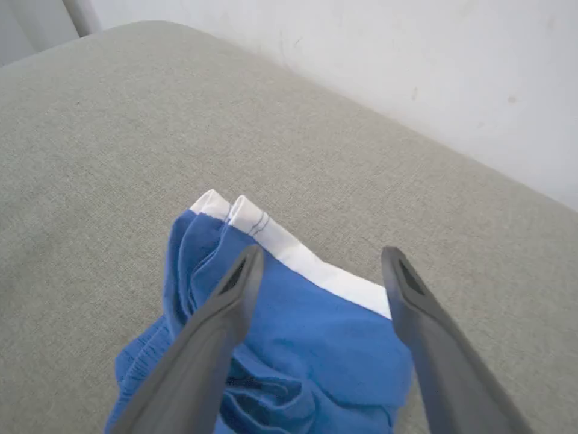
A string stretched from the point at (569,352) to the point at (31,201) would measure 39.4 centimetres.
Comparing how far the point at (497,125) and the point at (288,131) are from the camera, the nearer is the point at (288,131).
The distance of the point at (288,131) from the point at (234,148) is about 5.3 centimetres.
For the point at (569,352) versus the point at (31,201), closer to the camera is the point at (569,352).
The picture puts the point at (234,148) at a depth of 27.1 centimetres.
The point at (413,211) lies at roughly 22.9 centimetres from the camera.
